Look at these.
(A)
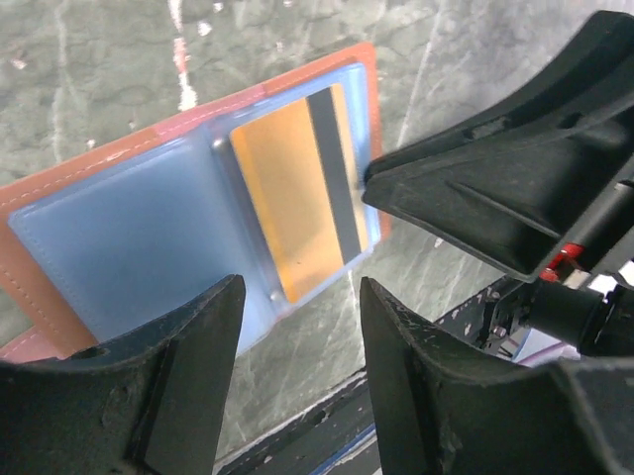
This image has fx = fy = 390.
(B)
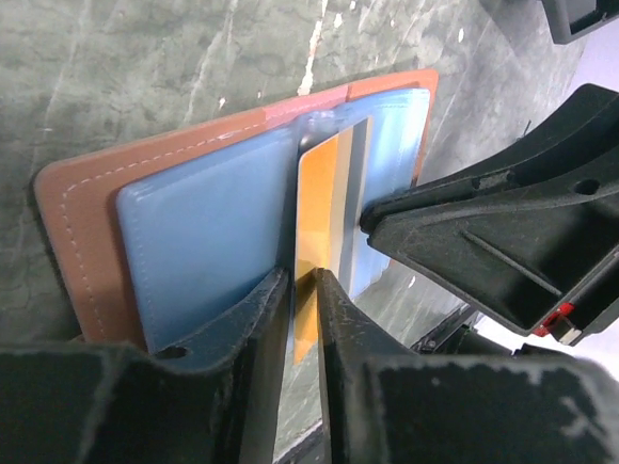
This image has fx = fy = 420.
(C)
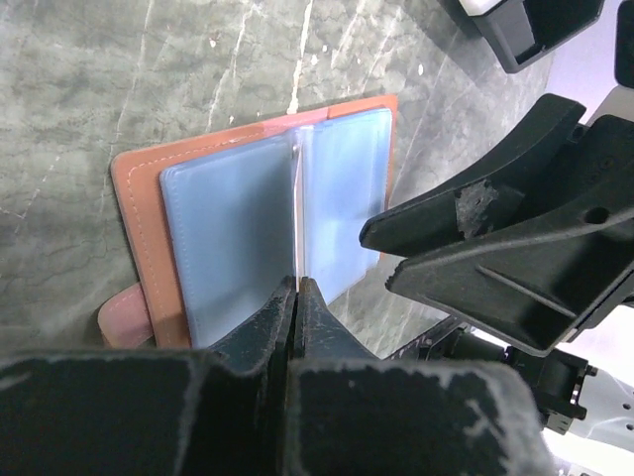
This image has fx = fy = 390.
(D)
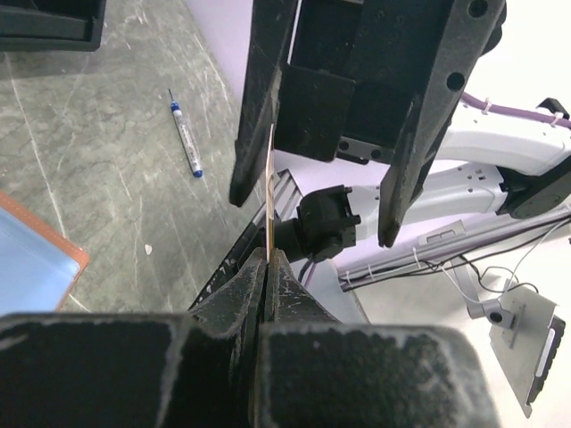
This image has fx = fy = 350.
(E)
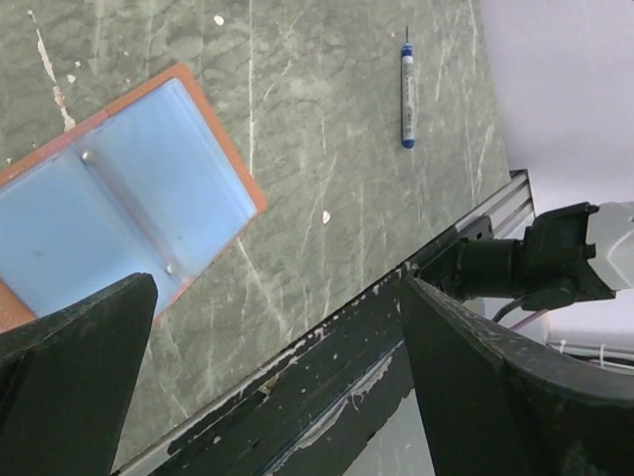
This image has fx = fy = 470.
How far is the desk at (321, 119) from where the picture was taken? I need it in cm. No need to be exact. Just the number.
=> 37
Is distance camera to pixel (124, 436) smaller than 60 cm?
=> yes
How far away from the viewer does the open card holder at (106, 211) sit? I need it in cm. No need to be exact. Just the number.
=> 23
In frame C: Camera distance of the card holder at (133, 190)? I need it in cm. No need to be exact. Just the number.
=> 11
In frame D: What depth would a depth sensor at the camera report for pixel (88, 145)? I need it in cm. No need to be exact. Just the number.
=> 31
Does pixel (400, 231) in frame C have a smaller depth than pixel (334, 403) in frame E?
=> yes
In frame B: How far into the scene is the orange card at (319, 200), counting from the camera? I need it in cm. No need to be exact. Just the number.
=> 14
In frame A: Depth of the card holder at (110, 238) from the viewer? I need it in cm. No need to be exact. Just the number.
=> 12
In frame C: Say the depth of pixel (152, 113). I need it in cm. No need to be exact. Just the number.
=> 12
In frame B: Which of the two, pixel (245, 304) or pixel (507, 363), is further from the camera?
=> pixel (245, 304)
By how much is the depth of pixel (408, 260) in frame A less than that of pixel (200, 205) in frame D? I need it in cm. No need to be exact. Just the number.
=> 18
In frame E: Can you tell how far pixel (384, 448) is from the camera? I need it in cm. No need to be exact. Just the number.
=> 40
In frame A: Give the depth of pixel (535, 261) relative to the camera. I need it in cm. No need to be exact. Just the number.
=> 16
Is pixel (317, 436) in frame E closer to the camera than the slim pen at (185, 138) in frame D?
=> yes
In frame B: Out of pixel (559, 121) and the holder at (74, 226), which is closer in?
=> holder at (74, 226)
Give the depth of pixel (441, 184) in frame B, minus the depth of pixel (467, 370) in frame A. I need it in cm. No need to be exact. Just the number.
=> 11
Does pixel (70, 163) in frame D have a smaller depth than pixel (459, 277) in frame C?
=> no
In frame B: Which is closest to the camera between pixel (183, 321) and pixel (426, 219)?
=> pixel (183, 321)
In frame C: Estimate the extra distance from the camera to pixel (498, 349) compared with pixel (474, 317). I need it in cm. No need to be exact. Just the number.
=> 29
